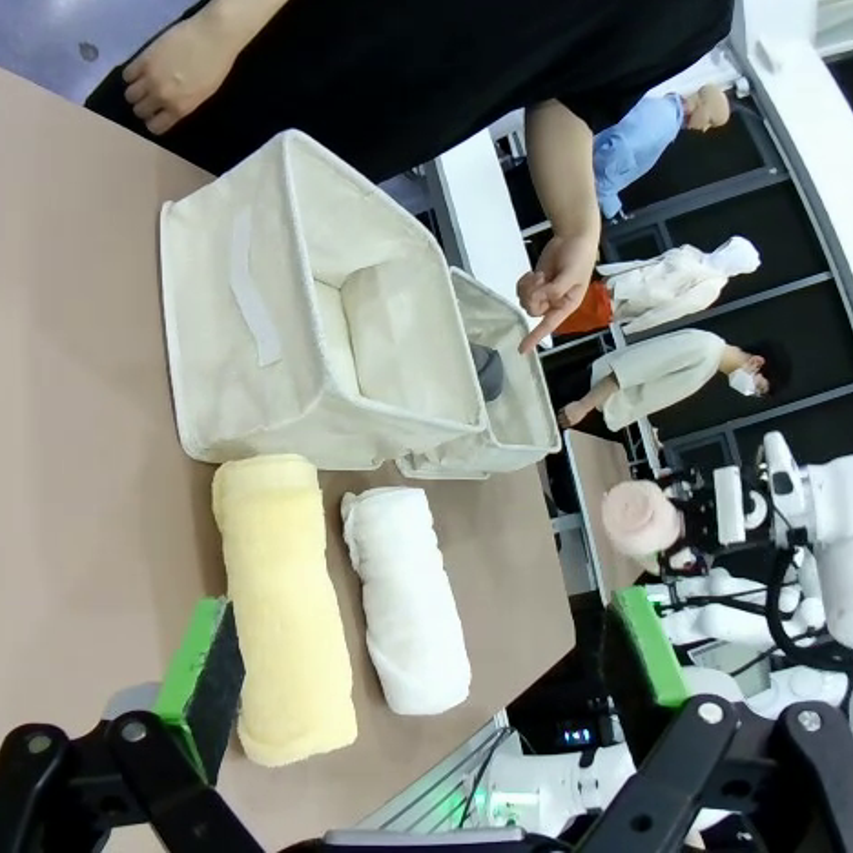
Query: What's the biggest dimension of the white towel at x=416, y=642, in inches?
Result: 8.1 inches
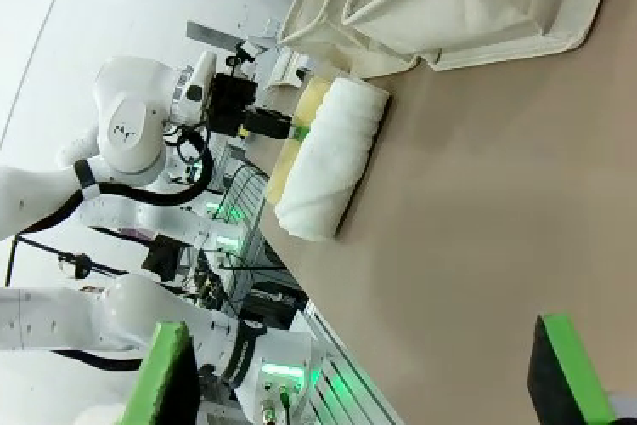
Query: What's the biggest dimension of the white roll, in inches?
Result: 8.2 inches
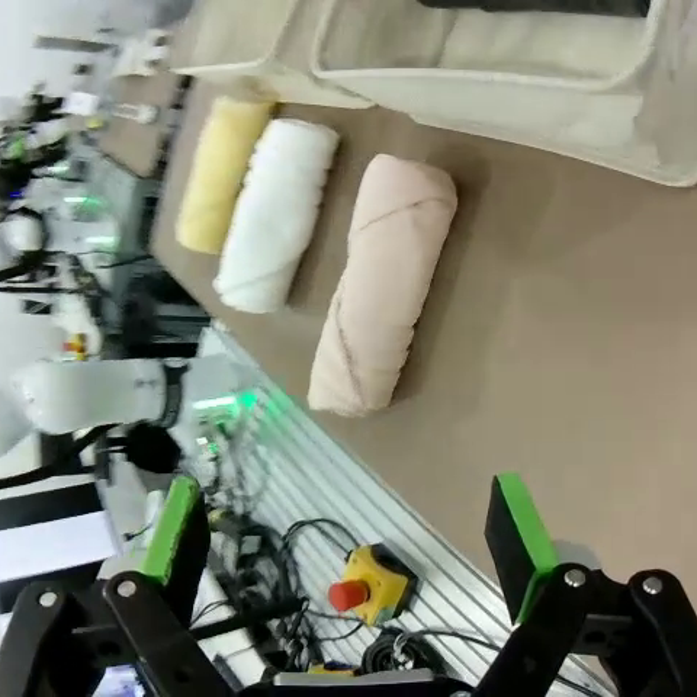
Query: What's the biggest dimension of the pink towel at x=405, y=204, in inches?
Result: 8.2 inches
